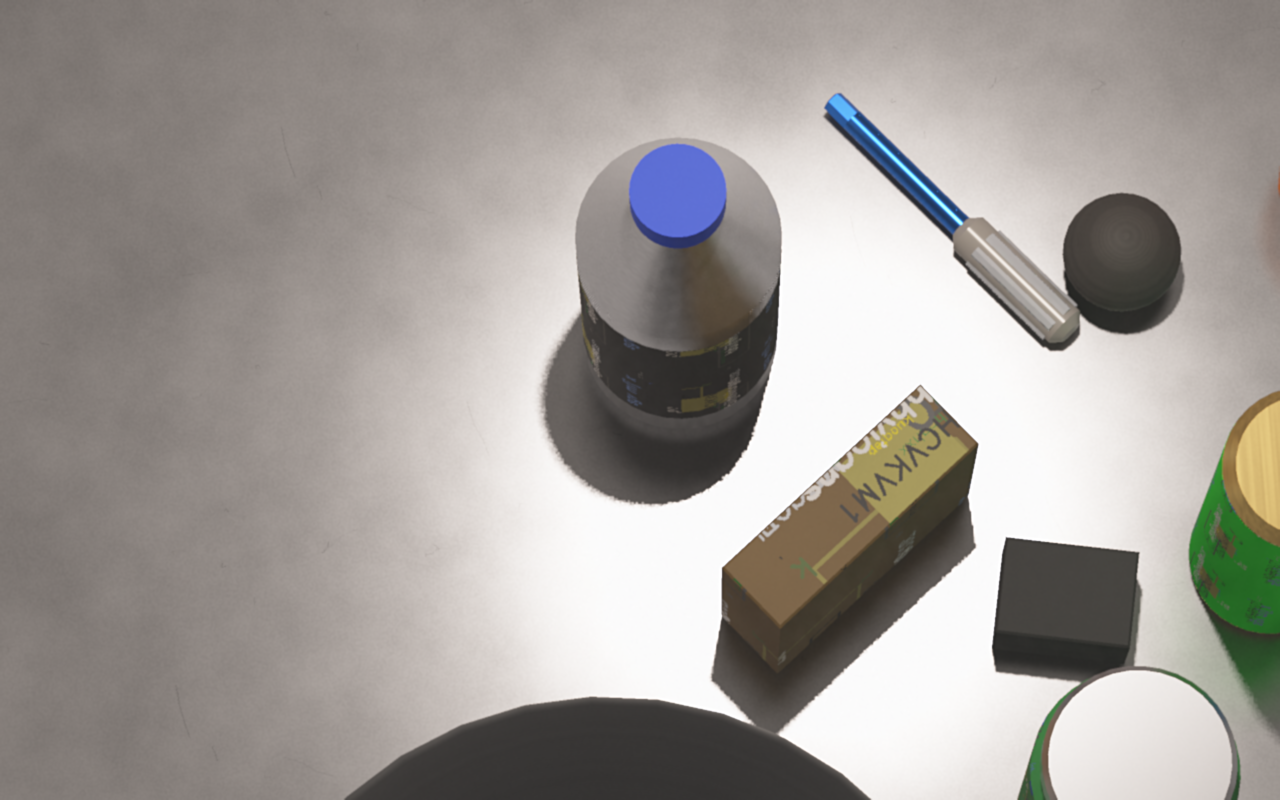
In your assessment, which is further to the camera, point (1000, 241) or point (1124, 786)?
point (1000, 241)

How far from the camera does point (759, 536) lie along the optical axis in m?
1.782

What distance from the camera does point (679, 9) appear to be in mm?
1904

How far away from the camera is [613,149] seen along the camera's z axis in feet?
6.209

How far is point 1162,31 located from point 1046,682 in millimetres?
231

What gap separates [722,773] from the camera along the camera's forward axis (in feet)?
5.978

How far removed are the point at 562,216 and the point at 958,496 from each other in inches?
6.62

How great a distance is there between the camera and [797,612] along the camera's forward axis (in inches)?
69.94

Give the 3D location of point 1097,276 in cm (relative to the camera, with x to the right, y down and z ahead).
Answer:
(15.2, -4.1, 184.5)

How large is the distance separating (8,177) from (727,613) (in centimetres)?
29.0

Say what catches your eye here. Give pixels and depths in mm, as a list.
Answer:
- screwdriver (971, 235): 1868 mm
- box (848, 528): 1782 mm

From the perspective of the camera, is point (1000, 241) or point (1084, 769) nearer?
point (1084, 769)

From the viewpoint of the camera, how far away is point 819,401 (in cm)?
187.0

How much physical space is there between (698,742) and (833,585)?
2.97 inches

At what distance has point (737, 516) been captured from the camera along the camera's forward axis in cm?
186.1

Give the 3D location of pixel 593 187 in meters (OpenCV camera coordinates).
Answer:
(-0.015, -0.067, 1.760)

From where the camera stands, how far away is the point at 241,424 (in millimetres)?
1871
